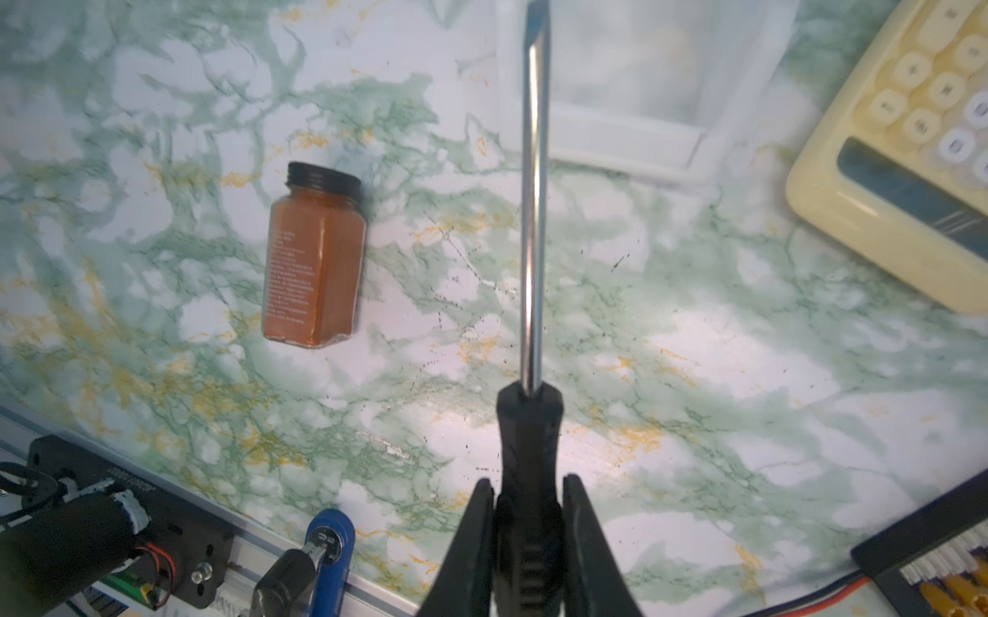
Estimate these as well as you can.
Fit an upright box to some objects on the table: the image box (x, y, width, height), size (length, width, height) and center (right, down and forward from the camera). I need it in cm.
orange spice bottle: [262, 161, 104, 187], [10.2, 4.5, 4.5], [-11.4, -3.3, 23.8] cm

